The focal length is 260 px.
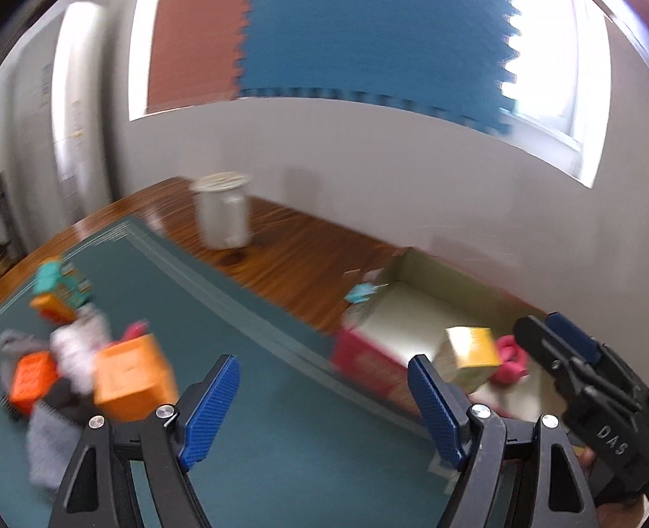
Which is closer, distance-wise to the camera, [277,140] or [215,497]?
[215,497]

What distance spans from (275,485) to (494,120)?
1.625 ft

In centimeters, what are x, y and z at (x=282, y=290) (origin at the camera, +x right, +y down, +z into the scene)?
(-5.3, 3.2, 32.2)

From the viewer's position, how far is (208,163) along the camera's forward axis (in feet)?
1.976

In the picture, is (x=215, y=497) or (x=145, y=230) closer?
(x=215, y=497)

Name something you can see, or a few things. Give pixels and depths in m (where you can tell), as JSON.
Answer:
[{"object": "pink-sided box", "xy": [426, 285], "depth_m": 0.337}, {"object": "green mat", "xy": [255, 328], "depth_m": 0.266}, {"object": "white lidded jar", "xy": [225, 213], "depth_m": 0.343}, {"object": "yellow-topped block", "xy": [473, 349], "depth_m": 0.193}, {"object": "teal toy", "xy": [59, 281]}, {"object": "brown wooden table", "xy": [302, 251], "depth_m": 0.395}]

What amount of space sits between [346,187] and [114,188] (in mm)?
1379

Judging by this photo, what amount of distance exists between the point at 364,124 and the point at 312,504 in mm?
466

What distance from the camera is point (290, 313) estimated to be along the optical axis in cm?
29.1

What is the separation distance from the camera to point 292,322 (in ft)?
0.913

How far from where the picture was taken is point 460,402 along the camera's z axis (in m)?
0.072

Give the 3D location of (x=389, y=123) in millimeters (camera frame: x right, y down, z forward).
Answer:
(97, -214, 347)

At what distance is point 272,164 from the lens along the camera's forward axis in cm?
49.9

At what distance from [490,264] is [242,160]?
532 millimetres

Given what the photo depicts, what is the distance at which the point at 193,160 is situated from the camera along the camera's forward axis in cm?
63.1

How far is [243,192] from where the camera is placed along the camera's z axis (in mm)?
350

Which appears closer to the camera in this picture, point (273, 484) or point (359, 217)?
point (273, 484)

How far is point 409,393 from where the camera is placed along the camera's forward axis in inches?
7.52
